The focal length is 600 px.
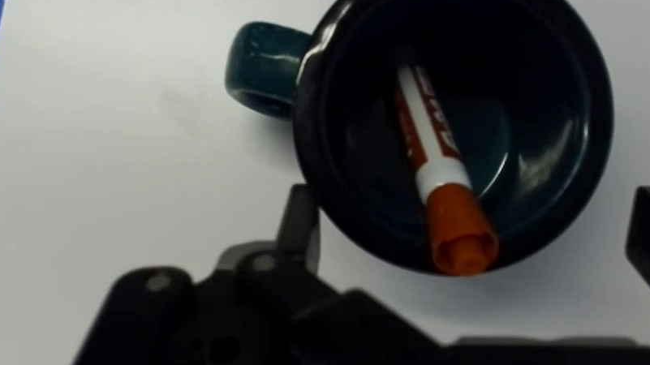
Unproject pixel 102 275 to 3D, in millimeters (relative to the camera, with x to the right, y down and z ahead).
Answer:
(-100, 42, 280)

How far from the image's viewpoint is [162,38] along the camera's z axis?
0.925ft

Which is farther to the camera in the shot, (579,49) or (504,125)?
(504,125)

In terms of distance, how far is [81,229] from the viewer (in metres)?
0.281

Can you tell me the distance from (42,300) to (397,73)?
18.8cm

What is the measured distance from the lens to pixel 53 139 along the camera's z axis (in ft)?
0.927

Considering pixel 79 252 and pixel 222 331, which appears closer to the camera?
pixel 222 331

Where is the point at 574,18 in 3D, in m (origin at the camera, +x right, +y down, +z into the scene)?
(0.081, -0.053, 0.186)

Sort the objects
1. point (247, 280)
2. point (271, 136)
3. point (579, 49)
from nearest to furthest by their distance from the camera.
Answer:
point (247, 280) < point (579, 49) < point (271, 136)

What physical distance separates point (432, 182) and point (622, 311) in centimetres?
14.7

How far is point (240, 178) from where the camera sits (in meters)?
0.279

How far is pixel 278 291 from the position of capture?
4.30 inches

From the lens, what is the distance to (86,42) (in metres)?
0.283

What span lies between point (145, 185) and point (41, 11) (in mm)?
96

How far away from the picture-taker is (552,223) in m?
0.182

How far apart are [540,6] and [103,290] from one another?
0.723 ft

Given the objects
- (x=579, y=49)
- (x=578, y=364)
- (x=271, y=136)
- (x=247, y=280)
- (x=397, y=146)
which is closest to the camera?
(x=578, y=364)

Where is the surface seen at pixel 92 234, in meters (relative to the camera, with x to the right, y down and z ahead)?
(-0.106, 0.023, 0.280)

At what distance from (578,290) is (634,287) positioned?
2.6cm

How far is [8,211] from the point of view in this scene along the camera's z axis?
28.2 centimetres

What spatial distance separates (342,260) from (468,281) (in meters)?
0.059

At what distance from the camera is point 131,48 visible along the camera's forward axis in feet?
0.926

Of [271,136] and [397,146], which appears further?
[271,136]
